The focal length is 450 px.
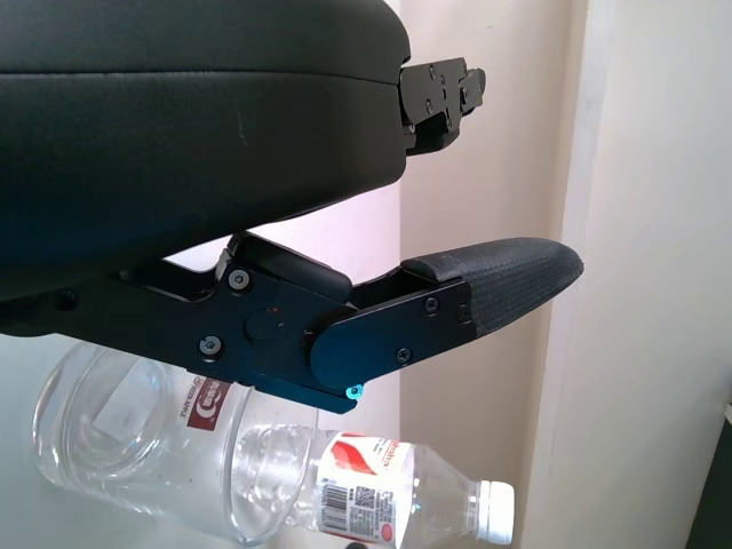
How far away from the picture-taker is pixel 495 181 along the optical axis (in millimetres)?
581

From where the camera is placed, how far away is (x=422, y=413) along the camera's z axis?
2.339 feet

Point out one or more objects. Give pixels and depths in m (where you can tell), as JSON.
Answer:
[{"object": "bottle", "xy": [389, 486], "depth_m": 0.209}, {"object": "cup", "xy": [125, 447]}]

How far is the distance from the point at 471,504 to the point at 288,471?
10.6 centimetres

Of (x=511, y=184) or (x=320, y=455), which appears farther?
(x=511, y=184)

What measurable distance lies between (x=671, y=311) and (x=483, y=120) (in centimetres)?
35.0

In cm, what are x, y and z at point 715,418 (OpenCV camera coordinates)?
(48.7, 20.3, 61.7)

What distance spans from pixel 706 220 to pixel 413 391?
0.46 meters

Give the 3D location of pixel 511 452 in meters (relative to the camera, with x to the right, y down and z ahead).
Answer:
(0.229, 0.281, 0.693)

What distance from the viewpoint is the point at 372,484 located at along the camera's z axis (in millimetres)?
207

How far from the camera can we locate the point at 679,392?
0.61 metres

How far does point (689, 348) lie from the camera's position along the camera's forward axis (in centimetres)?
59.2

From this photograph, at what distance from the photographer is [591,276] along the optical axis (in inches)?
23.12

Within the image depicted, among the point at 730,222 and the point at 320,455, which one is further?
the point at 730,222

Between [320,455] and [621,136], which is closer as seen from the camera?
[320,455]

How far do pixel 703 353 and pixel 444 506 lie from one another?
55.2 centimetres

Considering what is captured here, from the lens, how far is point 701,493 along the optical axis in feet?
2.12

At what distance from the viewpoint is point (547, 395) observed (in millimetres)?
523
